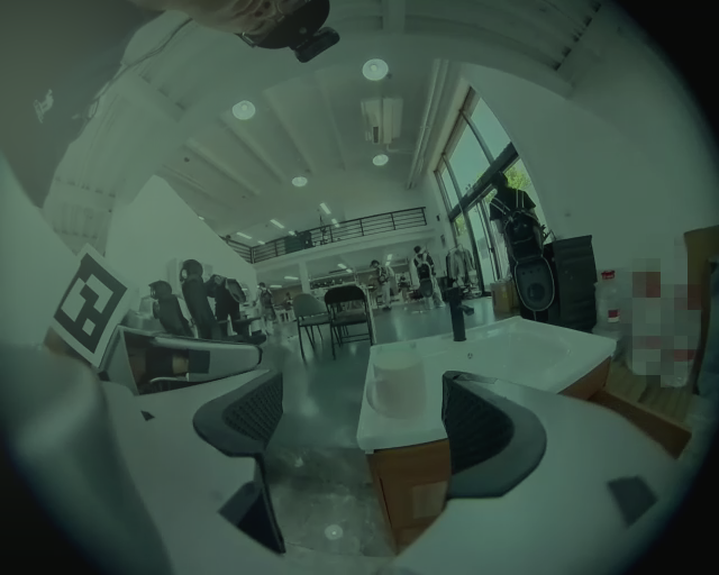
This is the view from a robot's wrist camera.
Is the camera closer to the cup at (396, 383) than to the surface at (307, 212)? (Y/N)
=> Y
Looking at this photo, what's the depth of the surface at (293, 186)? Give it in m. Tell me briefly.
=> 6.01 m from the camera.
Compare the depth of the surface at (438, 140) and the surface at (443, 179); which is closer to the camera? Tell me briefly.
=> It's the surface at (438, 140).
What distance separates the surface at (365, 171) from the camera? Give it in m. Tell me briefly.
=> Maybe 5.92 m.
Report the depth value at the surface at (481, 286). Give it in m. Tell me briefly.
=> It's roughly 3.86 m from the lens.
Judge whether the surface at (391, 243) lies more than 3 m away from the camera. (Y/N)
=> Y
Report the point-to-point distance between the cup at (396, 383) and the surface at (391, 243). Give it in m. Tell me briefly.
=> Just about 6.18 m.
